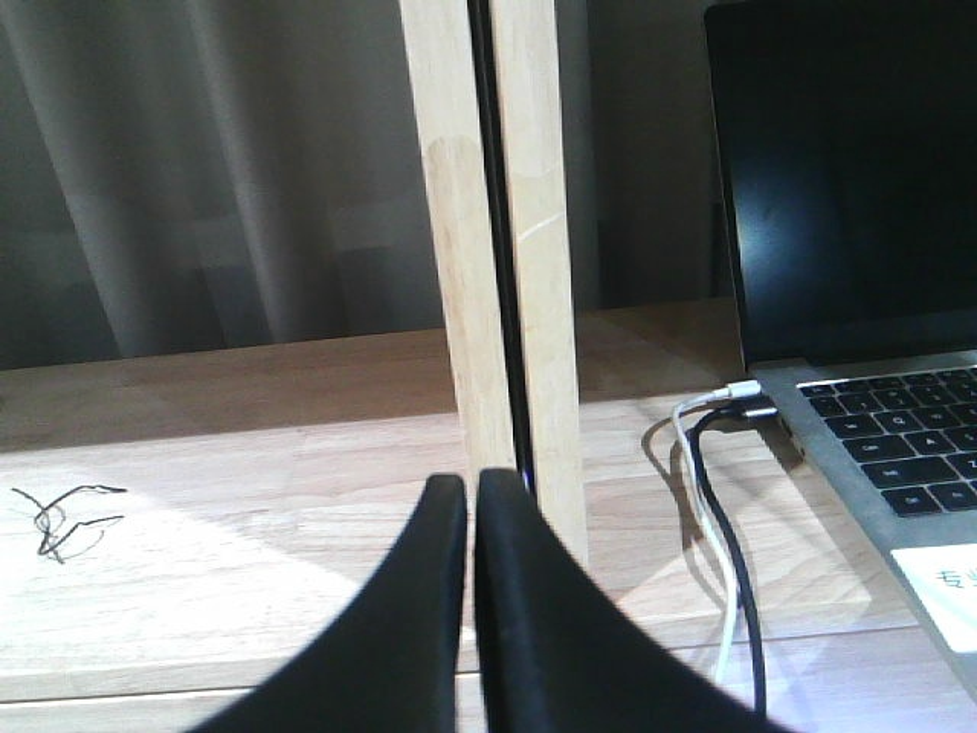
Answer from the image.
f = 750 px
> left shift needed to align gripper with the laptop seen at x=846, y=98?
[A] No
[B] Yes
[A] No
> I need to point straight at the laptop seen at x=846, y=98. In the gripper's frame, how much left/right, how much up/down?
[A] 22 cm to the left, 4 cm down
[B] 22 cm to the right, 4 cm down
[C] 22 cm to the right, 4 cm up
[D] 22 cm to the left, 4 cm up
[C] 22 cm to the right, 4 cm up
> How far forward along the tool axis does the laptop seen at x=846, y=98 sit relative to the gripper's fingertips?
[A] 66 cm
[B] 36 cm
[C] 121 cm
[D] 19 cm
[B] 36 cm
